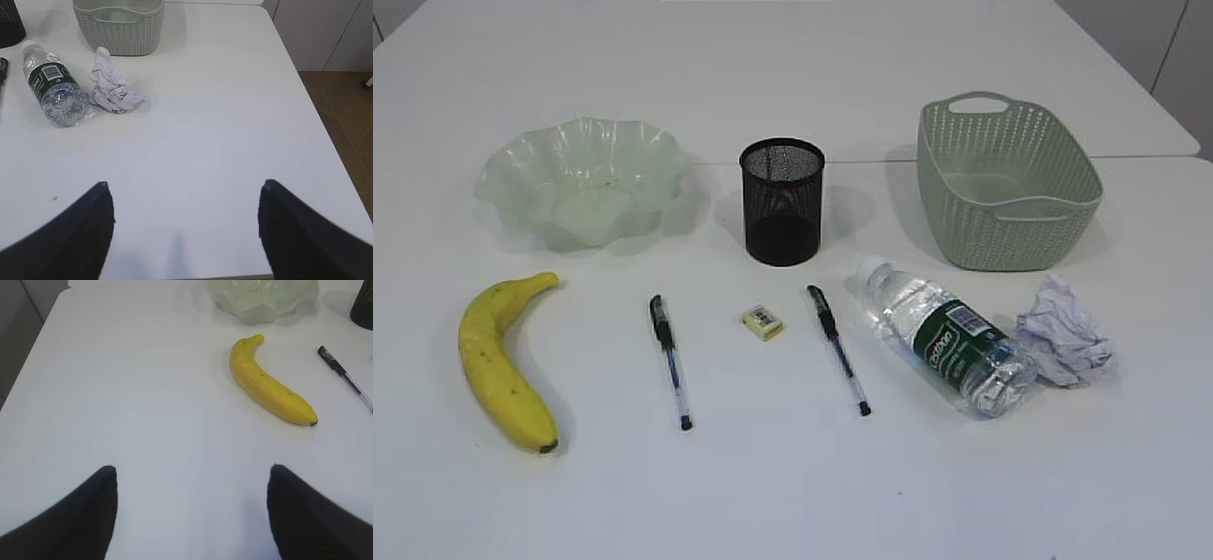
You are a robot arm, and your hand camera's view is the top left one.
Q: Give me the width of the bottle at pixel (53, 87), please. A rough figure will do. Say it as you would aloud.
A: Six centimetres
